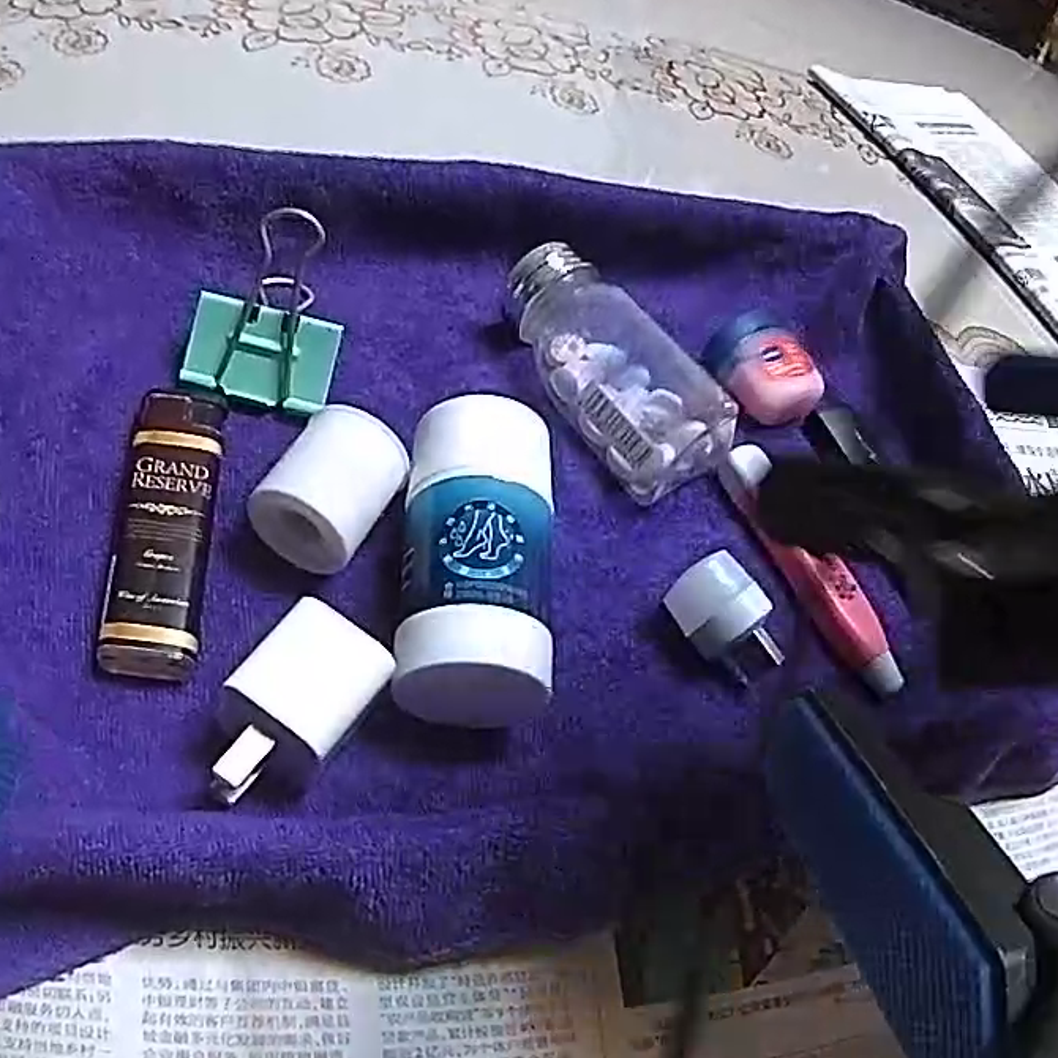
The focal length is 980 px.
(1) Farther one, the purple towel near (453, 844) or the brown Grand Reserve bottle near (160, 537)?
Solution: The brown Grand Reserve bottle
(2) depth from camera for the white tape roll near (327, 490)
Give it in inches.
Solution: 8.8 in
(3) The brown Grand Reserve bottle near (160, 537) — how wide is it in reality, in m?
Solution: 0.023 m
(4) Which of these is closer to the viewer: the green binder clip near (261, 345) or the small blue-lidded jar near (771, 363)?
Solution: The green binder clip
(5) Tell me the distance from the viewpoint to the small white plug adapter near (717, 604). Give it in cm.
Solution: 23.7 cm
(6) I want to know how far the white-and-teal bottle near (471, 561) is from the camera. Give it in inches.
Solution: 8.4 in
